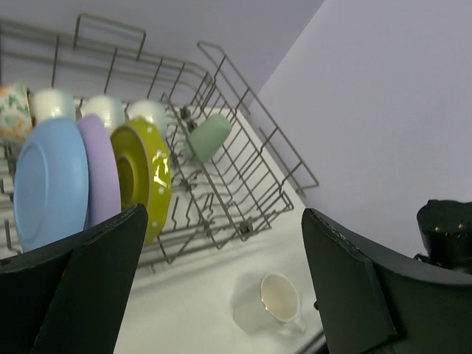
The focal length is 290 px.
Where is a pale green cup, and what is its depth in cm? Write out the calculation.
Location: (209, 136)
Endpoints: (194, 152), (226, 119)
Apparent size = √((226 - 194)² + (152 - 119)²) = 46 px
Real size ≈ 10.6 cm
Distance from the camera = focal length · real size / apparent size = 290 · 10.6 / 46 = 66.8 cm
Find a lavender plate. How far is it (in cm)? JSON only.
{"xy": [103, 169], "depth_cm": 32.6}
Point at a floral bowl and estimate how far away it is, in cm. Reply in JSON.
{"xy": [13, 110], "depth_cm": 42.6}
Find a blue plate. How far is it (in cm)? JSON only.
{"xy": [51, 184], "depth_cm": 31.5}
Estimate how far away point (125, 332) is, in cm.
43.8
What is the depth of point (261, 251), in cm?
68.3
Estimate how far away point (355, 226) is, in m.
0.83
